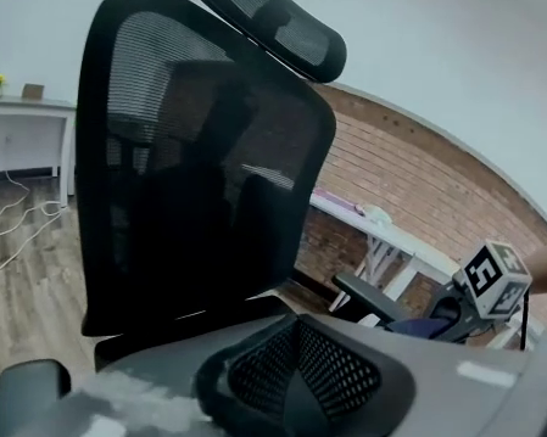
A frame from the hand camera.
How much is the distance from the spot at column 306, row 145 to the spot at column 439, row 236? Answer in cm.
~117.3 centimetres
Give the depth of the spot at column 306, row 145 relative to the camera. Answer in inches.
Maybe 15.5 inches.
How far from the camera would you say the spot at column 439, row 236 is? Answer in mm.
Approximately 924 millimetres.
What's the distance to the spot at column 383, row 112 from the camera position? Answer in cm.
Depth: 96.5 centimetres.
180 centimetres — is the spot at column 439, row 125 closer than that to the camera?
yep
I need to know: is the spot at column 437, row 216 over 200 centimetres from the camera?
nope
